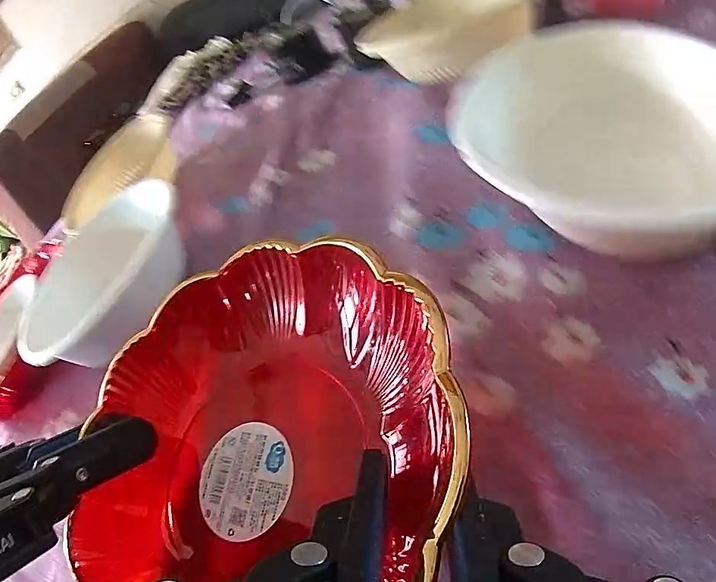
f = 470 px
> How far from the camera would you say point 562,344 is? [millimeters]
163 mm
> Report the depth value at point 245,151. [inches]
15.3 in
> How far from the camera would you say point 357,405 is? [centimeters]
15.6 cm
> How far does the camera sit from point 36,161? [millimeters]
1197 mm
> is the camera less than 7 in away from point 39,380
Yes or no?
no
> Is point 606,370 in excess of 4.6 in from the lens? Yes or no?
yes
